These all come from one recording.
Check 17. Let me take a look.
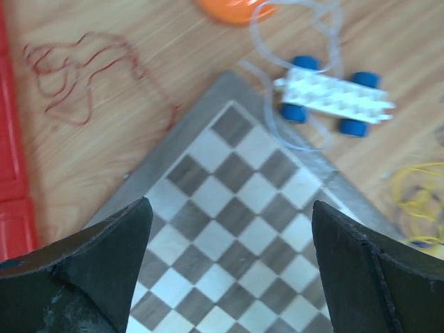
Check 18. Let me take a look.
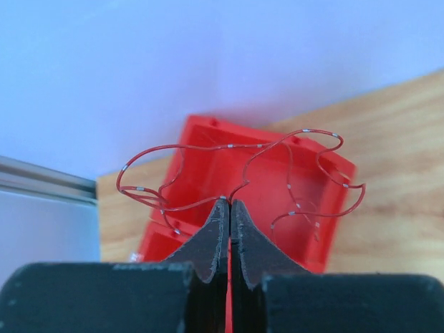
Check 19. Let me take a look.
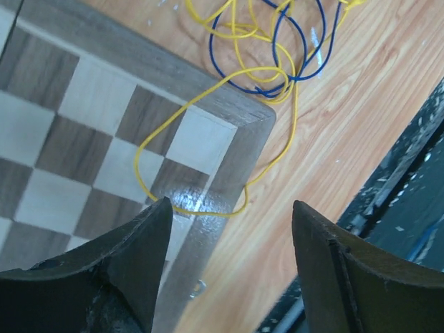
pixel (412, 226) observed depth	0.29 m.
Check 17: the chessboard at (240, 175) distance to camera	0.29 m.
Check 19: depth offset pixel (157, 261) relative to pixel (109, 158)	-0.05 m.
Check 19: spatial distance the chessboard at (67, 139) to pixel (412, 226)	0.30 m.
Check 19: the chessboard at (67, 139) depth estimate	0.16 m.
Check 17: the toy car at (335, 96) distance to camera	0.29 m.
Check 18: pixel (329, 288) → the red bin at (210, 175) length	0.36 m.
